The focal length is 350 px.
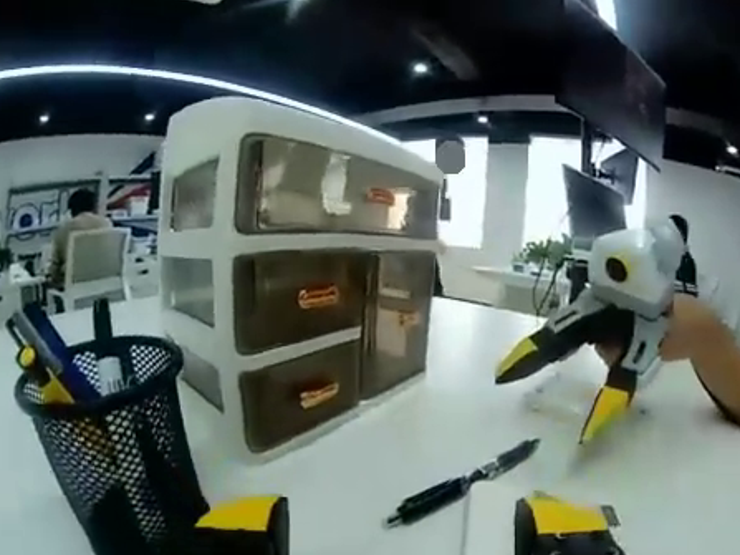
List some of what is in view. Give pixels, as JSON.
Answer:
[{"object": "seated person", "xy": [81, 204]}, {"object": "black mesh pen cup", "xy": [115, 436]}]

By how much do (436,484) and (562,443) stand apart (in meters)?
0.123

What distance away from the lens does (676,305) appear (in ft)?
0.755

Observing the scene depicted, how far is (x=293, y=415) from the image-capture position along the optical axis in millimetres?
225

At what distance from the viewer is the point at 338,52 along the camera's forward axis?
10.157ft

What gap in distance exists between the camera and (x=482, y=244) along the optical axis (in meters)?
4.611

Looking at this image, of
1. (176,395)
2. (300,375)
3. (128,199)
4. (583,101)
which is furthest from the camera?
(128,199)

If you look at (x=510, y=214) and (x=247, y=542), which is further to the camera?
(x=510, y=214)

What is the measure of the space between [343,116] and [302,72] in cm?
129.8

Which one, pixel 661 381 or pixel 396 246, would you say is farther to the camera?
pixel 661 381

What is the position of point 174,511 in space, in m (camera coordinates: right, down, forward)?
(-0.097, 0.104, 0.119)

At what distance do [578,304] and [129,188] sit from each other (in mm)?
5428

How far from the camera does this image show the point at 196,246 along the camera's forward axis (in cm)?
21.8

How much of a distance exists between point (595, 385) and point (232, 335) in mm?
384

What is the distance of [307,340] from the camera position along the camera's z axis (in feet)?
0.758

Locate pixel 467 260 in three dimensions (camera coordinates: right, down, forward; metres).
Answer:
(1.355, -0.250, 4.760)

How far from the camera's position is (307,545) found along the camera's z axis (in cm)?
13.7

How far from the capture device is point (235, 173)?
7.10 inches
